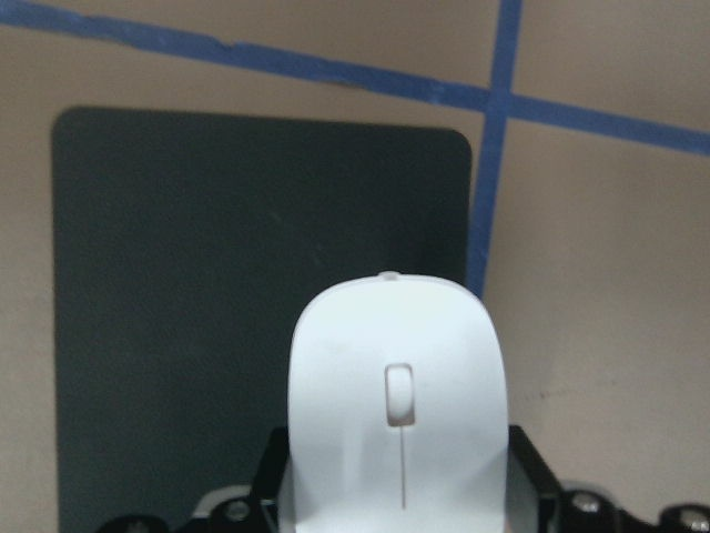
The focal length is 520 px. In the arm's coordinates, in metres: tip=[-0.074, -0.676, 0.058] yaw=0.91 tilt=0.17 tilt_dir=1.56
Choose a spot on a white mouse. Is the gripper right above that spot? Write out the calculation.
White mouse: at (398, 412)
Where the gripper would land: (395, 452)
Gap right in the picture ≈ -0.004 m
Gap up in the picture ≈ 0.021 m
Picture right, in the arm's axes = (cos(yaw), sin(yaw)) = (cos(0.91), sin(0.91)) = (0.614, 0.790)
Picture up, in the arm's axes = (-sin(yaw), cos(yaw)) = (-0.790, 0.614)
Move = gap right × picture right + gap up × picture up = -0.004 × (0.614, 0.790) + 0.021 × (-0.790, 0.614) = (-0.019, 0.010) m
Target = tip + move = (-0.074, -0.676) + (-0.019, 0.010) = (-0.093, -0.666) m
Length of the move = √((-0.019)² + 0.010²) = 0.021 m
Lined up (within 0.02 m)? 0.021 ≥ 0.02, so no
